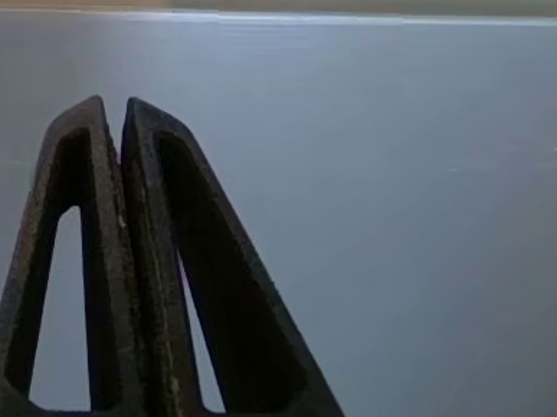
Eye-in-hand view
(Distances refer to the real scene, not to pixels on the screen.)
Judging from the image, how far is pixel (x=372, y=337) from pixel (x=33, y=65)? Answer: 15.5 in
Depth order question: does pixel (x=383, y=367) come after pixel (x=33, y=65) going away from the camera? Answer: Yep
Estimate depth: pixel (x=539, y=160). Answer: 25.9 in
Which one's further back, pixel (x=549, y=276) or pixel (x=376, y=393)? Answer: Pixel (x=376, y=393)
depth of pixel (x=372, y=337) Answer: 31.9 in
What's the camera depth reading for pixel (x=416, y=263)? Answer: 28.9 in
